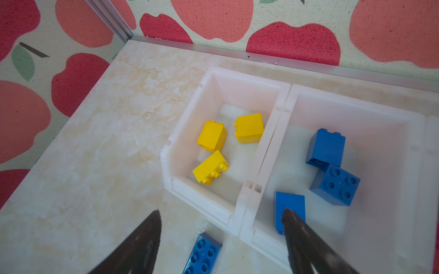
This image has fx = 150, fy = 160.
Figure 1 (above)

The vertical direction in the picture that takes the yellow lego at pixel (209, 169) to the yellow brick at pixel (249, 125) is up.
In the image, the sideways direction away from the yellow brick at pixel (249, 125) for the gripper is left.
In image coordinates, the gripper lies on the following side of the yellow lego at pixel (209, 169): right.
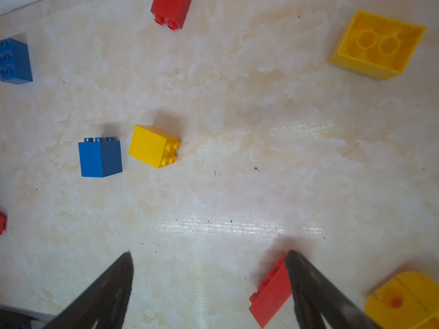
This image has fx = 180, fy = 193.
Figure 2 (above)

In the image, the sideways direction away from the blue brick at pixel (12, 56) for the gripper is right.
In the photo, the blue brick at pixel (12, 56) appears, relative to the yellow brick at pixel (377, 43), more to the left.
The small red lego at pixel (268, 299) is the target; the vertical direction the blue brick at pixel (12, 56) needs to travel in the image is down.
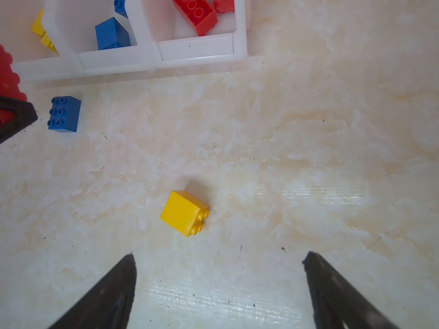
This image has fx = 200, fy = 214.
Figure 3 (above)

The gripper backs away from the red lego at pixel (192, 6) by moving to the right.
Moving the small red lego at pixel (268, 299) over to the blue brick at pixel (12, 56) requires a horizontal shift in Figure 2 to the left.
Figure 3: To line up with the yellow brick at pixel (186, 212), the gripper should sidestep left.
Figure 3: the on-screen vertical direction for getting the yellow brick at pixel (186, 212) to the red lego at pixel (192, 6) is up
